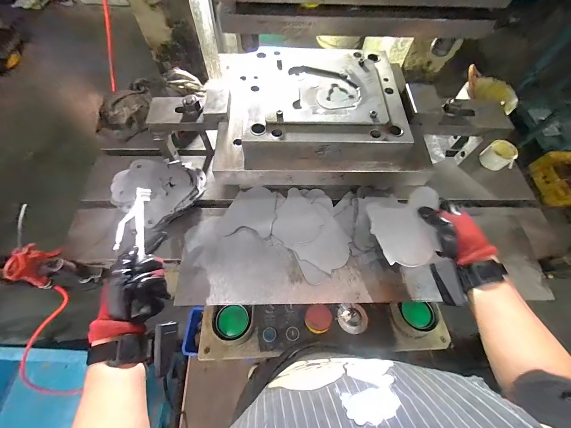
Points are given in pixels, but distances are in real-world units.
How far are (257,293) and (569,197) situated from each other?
2.161m

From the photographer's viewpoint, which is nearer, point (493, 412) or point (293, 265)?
point (493, 412)

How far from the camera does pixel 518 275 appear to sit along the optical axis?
1.988 feet

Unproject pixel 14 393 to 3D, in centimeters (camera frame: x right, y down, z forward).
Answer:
(-116.3, 77.0, 110.0)

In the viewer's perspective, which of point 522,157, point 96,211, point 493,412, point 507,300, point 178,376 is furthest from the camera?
point 522,157

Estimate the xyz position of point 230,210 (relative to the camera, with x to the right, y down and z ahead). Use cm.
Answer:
(-13.4, -0.7, 62.2)

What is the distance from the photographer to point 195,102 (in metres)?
0.557

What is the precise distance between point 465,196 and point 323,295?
0.502m

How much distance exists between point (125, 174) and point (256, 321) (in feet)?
1.432

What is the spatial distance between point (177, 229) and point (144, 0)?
1.901 feet

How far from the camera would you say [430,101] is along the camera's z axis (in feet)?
1.837

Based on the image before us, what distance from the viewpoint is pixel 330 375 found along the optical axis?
269mm

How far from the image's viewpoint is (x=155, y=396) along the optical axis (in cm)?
108.8

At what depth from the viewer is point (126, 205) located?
528 mm

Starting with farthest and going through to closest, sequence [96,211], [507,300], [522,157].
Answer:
[522,157] → [96,211] → [507,300]

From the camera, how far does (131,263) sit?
39.7cm

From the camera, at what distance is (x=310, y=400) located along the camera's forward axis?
0.238 metres

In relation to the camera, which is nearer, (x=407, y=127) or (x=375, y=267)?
(x=407, y=127)

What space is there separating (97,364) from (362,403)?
1.028 feet

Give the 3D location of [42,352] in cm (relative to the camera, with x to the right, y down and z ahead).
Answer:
(-79.8, 45.5, 84.5)

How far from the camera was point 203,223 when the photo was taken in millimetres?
610

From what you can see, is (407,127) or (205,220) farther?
(205,220)

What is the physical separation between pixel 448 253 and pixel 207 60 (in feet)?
2.832
